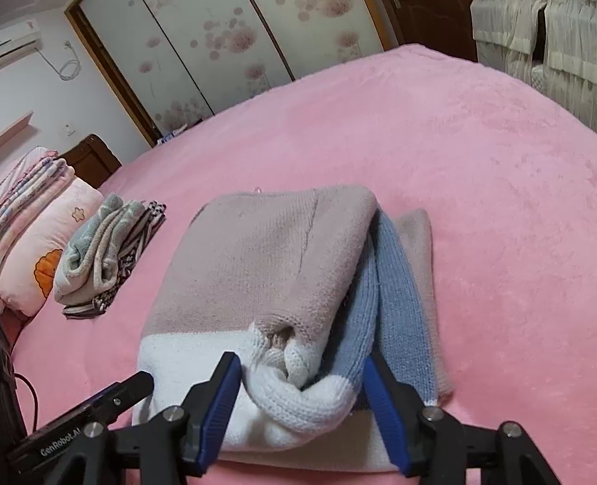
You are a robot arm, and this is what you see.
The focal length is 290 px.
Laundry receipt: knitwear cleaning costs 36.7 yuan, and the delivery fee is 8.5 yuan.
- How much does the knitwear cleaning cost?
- 36.7 yuan
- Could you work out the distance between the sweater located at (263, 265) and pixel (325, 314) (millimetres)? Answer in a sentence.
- The distance separating the sweater located at (263, 265) and pixel (325, 314) is roughly 77 millimeters.
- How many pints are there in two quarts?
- Four pints
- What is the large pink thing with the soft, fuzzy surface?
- It is a bed covered with a pink blanket or bedspread.
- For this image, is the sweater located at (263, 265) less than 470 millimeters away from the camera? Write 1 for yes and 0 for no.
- 1
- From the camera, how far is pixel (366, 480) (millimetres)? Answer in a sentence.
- From the lens, pixel (366, 480) is about 120 millimeters away.
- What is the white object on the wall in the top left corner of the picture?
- It is an air conditioner.
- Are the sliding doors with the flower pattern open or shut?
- The sliding doors are shut.
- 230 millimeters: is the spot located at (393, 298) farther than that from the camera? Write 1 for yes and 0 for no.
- 0
